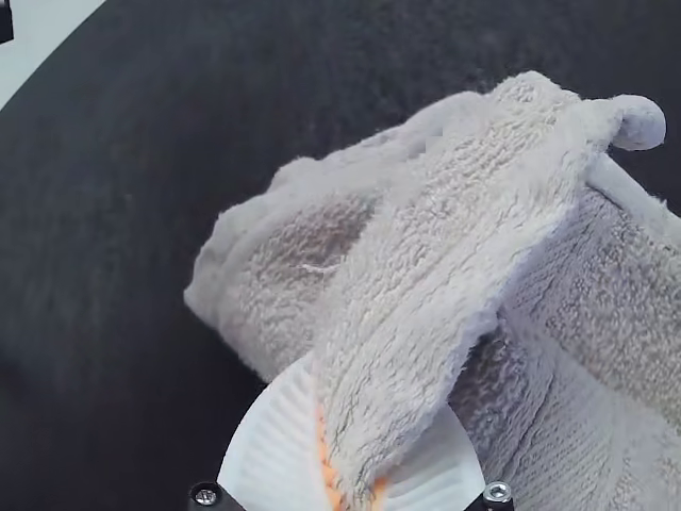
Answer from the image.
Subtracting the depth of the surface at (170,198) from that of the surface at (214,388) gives -3.6 centimetres.
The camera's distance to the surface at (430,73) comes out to 22.7 centimetres.
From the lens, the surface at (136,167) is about 25.1 centimetres away.
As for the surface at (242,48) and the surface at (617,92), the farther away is the surface at (242,48).
